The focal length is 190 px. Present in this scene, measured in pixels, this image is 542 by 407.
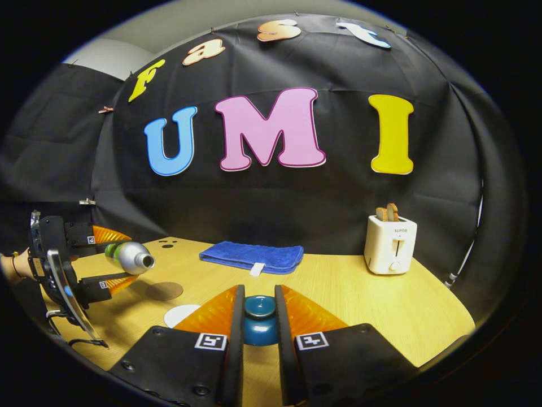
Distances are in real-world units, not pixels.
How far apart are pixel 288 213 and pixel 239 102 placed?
528mm

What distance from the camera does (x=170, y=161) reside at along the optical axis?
741mm

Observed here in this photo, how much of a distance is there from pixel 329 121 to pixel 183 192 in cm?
69.2

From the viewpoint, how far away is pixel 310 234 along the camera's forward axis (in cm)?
64.7

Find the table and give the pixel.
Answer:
[404, 299]

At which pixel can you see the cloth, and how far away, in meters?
(252,256), 0.616 meters

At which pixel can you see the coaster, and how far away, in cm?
[164,291], 36.0 cm

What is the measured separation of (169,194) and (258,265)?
1.946 ft

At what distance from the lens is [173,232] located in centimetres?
85.3

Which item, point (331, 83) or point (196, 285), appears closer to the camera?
point (196, 285)

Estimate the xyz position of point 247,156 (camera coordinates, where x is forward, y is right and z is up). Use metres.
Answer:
(0.644, -0.084, 0.195)

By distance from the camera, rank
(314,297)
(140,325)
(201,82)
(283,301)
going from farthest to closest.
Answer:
(201,82), (314,297), (140,325), (283,301)

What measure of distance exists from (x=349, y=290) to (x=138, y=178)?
1156 mm

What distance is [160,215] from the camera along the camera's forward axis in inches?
33.32

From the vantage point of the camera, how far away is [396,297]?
11.13 inches

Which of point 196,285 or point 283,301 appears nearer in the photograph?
point 283,301

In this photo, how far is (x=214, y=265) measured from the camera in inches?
22.40

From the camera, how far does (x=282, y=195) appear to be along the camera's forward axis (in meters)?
0.642

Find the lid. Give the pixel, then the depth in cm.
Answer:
[259, 319], 9.3 cm

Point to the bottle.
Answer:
[129,256]

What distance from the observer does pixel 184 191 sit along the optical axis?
2.503ft

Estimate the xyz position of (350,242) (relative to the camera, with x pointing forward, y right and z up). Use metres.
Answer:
(0.608, 0.293, -0.158)
